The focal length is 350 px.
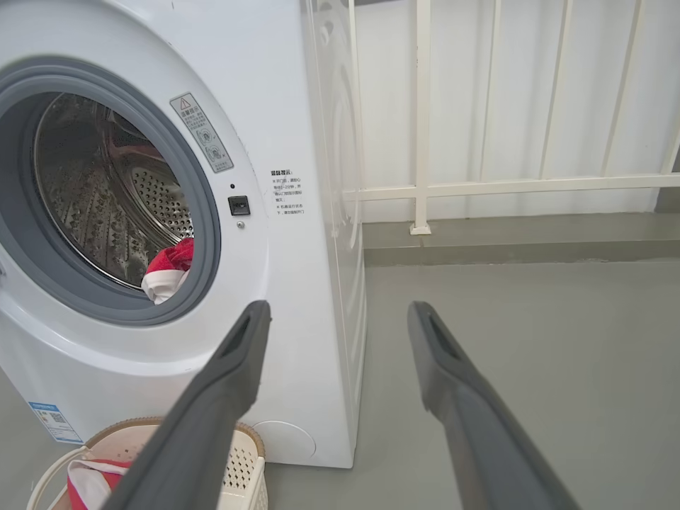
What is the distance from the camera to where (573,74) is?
1.136 meters

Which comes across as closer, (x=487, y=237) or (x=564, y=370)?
(x=564, y=370)

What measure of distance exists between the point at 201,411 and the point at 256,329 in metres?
0.027

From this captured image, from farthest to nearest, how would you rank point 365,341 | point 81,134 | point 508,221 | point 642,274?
point 508,221, point 642,274, point 365,341, point 81,134

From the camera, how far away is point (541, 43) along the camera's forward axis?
1.127 meters

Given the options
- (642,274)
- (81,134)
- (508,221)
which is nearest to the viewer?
(81,134)

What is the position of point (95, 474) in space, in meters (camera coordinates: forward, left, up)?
(0.450, 0.351, -0.314)

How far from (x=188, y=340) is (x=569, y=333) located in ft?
2.837

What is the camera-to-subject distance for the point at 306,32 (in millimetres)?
313

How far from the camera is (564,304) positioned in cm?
96.1

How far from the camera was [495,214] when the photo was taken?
1432 millimetres

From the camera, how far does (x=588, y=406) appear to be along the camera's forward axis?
653mm

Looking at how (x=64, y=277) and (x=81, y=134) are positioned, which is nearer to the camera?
(x=64, y=277)

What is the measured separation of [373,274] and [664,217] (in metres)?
1.067

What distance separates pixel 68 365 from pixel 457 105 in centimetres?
129.4

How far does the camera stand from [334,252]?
422 mm

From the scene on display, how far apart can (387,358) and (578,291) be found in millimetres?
627

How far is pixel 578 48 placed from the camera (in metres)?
1.109

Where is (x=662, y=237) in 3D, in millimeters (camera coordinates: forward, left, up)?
(1116, -1024, 56)

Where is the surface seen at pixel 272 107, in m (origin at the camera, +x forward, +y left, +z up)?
(0.333, 0.064, 0.138)

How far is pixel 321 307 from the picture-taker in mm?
419

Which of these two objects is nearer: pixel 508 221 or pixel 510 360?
pixel 510 360

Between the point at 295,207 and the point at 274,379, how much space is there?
0.254 metres
